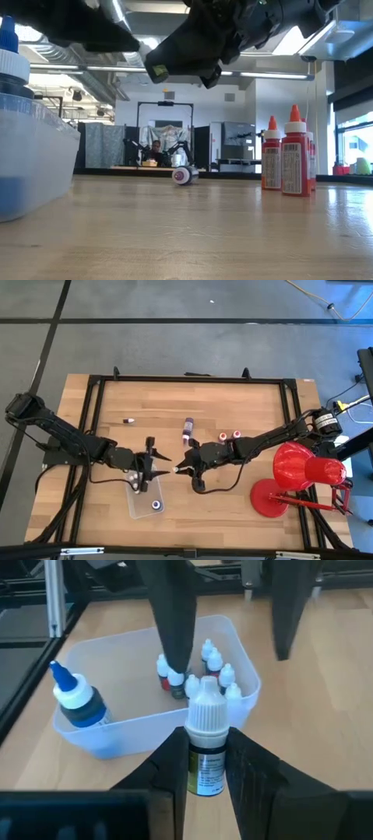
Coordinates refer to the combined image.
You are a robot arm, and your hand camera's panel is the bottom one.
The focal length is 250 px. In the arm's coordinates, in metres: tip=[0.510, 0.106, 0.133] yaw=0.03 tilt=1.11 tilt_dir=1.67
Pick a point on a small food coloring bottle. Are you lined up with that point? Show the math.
Small food coloring bottle: at (207, 763)
Going straight down, the gripper lands at: (207, 741)
Offset right in the picture ≈ 0.000 m
Offset up in the picture ≈ -0.014 m
Picture right, in the arm's axes = (cos(yaw), sin(yaw)) = (cos(0.03), sin(0.03)) = (1.000, 0.030)
Picture up, in the arm's axes = (-sin(yaw), cos(yaw)) = (-0.030, 1.000)
Move = offset right × picture right + offset up × picture up = 0.000 × (1.000, 0.030) + (-0.014) × (-0.030, 1.000) = (0.000, -0.014) m
New position = tip + move = (0.510, 0.106) + (0.000, -0.014) = (0.510, 0.092) m
Distance to move = √(0.000² + (-0.014)²) = 0.014 m
Lined up (within 0.02 m)? 0.014 < 0.02, so yes
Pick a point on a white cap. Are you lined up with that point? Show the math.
White cap: at (207, 707)
Going straight down, the gripper lands at: (207, 741)
Offset right in the picture ≈ 0.001 m
Offset up in the picture ≈ -0.001 m
Picture right, in the arm's axes = (cos(yaw), sin(yaw)) = (cos(0.03), sin(0.03)) = (1.000, 0.030)
Picture up, in the arm's axes = (-sin(yaw), cos(yaw)) = (-0.030, 1.000)
Move = offset right × picture right + offset up × picture up = 0.001 × (1.000, 0.030) + (-0.001) × (-0.030, 1.000) = (0.001, -0.001) m
New position = tip + move = (0.510, 0.106) + (0.001, -0.001) = (0.511, 0.105) m
Distance to move = √(0.001² + (-0.001)²) = 0.001 m
Lined up (within 0.02 m)? 0.001 < 0.02, so yes
